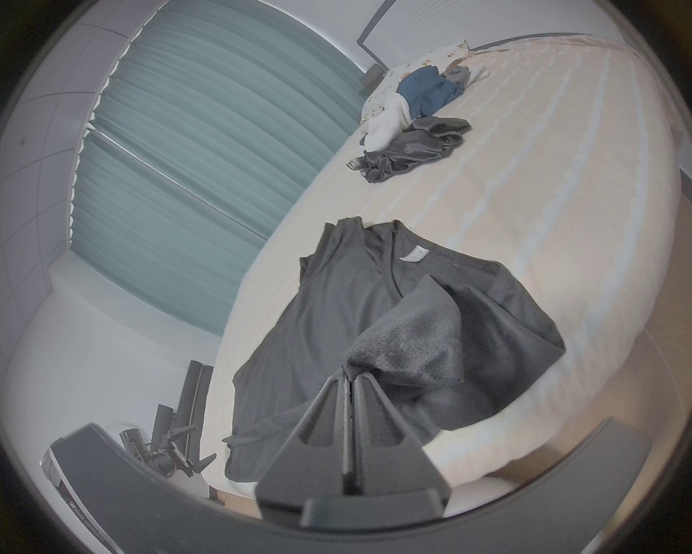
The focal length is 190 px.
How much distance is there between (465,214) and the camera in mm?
190

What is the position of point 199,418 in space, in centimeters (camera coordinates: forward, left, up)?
(138.4, 157.0, -152.2)

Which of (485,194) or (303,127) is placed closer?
(485,194)

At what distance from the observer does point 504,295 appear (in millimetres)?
118

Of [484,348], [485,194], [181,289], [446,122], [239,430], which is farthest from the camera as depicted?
[181,289]

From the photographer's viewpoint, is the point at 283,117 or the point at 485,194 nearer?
the point at 485,194

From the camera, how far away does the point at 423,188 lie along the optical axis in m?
0.269

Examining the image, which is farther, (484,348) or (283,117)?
(283,117)

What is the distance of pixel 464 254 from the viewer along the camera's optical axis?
0.165 metres

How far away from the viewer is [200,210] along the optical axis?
1384 mm

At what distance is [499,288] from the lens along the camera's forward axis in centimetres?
12.4

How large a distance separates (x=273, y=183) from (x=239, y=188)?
0.998ft

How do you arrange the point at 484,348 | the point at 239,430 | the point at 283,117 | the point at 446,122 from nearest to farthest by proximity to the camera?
the point at 484,348 < the point at 446,122 < the point at 239,430 < the point at 283,117

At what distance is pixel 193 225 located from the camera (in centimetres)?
143.7

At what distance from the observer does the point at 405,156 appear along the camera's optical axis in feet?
1.019

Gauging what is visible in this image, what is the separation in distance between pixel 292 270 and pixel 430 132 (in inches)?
19.10

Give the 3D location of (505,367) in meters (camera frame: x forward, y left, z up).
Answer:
(0.095, -0.108, -0.061)

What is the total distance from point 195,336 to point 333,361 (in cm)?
269.9

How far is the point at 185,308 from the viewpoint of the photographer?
1.858m

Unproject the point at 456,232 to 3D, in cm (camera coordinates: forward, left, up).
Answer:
(19.0, -12.6, 5.0)

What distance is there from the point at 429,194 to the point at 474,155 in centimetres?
9.5

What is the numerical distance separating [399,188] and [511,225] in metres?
0.223

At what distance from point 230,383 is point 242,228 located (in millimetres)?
1442
